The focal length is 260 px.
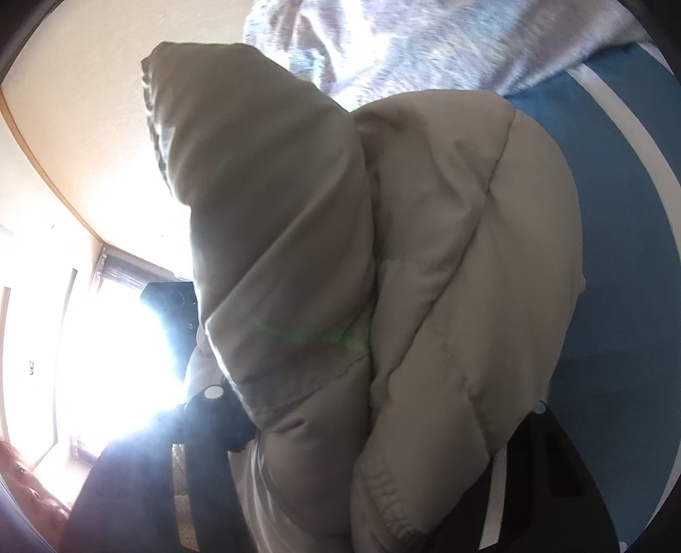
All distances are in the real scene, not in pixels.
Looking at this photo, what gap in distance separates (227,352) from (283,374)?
17 millimetres

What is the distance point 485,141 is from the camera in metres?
0.060

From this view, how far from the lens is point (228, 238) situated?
62 mm

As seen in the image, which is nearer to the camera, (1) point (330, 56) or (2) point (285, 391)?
(2) point (285, 391)

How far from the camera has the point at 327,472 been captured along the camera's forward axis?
67 mm

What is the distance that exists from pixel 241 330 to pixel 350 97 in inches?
12.20

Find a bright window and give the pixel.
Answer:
(115, 340)

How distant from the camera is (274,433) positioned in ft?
0.221

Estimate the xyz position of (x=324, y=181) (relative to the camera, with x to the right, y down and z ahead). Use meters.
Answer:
(-0.004, -0.026, 0.066)

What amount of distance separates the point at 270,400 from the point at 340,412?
2.1 cm

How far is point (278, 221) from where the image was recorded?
65mm

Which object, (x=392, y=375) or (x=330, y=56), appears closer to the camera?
(x=392, y=375)

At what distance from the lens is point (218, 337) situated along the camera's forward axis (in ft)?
0.213

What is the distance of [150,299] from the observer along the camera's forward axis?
0.856 ft

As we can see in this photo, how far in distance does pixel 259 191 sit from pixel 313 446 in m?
0.073

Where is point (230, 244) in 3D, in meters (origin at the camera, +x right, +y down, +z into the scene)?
(-0.028, -0.009, 0.063)

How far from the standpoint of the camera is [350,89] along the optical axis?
0.253m
